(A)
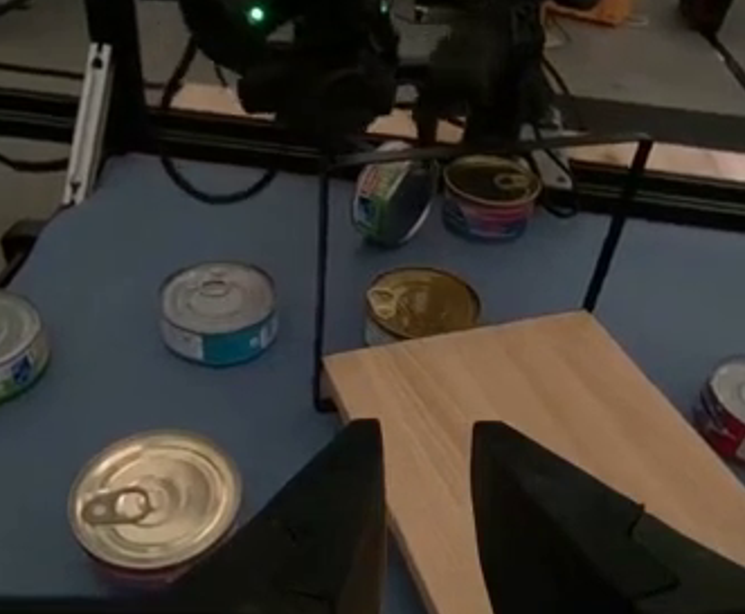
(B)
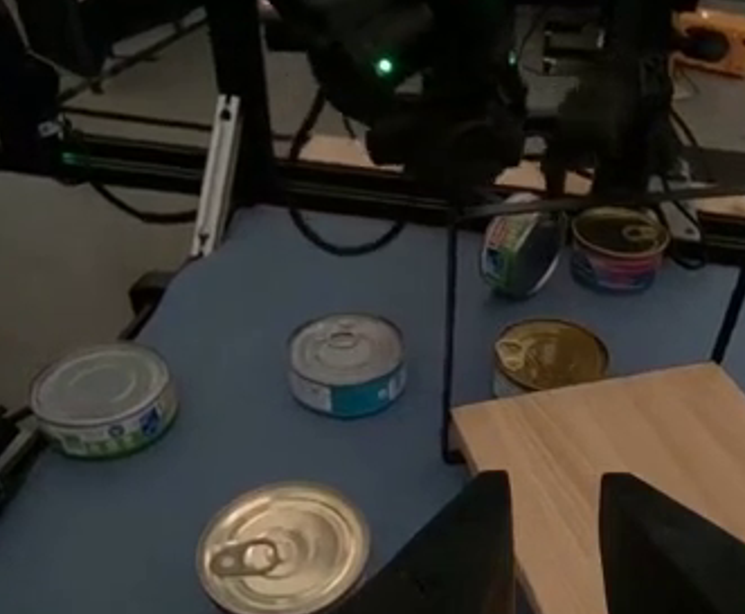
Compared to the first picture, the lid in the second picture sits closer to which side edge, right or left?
right
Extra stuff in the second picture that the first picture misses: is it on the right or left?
left
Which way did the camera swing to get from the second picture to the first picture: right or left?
right
